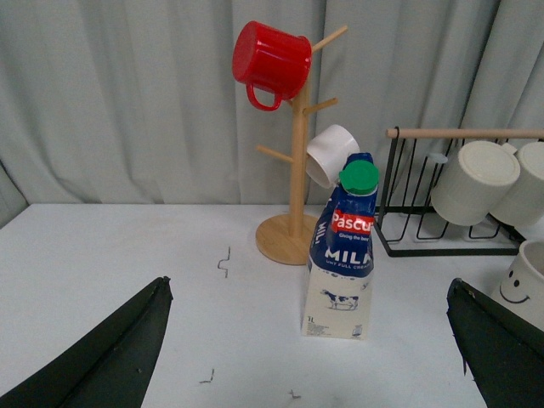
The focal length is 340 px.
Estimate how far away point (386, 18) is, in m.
0.446
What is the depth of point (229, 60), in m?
0.485
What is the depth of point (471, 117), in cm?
54.2
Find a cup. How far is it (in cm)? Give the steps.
Location: (270, 59)
Edges: (256, 107), (280, 31)
Span in the image = sqrt((280 - 256)**2 + (107 - 31)**2) = 80 px
True span ~ 8.4 cm
Distance = focal length * true span / span in the image = 340 * 8.4 / 80 = 35.7 cm
